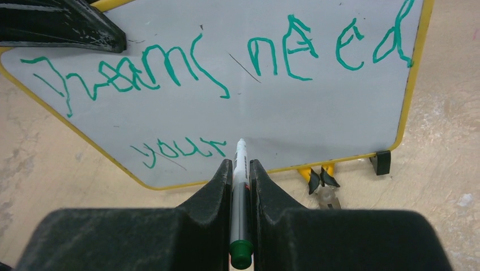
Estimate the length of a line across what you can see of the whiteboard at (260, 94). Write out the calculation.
Real span ≈ 30.3 cm
Edges: (34, 94), (405, 94)
Span in the image = 405 - 34 = 371 px
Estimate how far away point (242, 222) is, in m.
0.093
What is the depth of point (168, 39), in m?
0.164
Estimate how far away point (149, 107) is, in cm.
21.1
